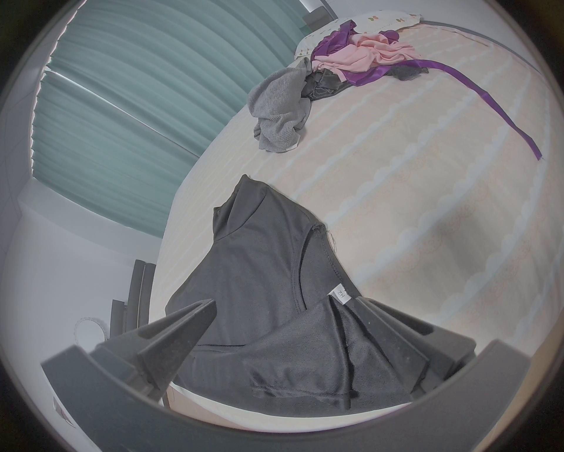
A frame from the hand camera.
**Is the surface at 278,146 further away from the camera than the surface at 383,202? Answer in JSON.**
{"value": true}

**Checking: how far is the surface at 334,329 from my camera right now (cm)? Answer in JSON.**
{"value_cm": 13}

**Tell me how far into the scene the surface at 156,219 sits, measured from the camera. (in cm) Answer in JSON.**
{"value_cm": 187}

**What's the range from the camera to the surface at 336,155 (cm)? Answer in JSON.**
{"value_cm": 22}

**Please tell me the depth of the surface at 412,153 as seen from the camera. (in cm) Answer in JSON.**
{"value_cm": 14}

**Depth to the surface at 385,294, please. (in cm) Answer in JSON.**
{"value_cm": 12}

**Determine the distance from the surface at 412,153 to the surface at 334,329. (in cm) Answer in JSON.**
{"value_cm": 22}

